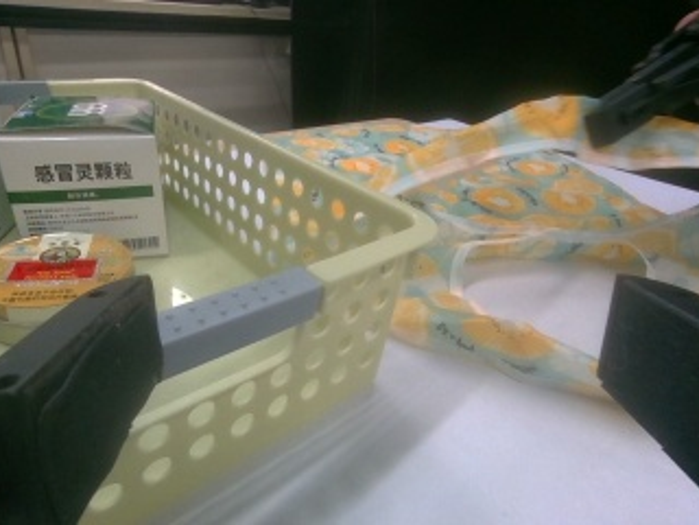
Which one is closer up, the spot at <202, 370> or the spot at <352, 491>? spot at <352, 491>
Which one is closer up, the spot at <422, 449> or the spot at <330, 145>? spot at <422, 449>
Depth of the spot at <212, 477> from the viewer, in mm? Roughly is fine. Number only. 166
